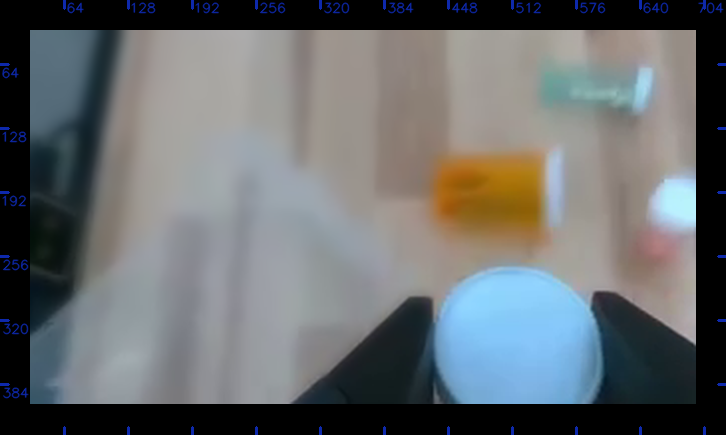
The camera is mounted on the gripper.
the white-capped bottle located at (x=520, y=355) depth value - 10 cm
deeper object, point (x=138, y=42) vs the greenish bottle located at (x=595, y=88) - point (x=138, y=42)
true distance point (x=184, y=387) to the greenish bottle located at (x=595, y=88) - 30 cm
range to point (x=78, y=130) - 46 cm
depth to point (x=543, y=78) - 39 cm
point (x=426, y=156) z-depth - 39 cm
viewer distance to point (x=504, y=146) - 38 cm
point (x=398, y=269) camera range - 37 cm
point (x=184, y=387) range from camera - 38 cm
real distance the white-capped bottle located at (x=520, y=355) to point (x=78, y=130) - 43 cm
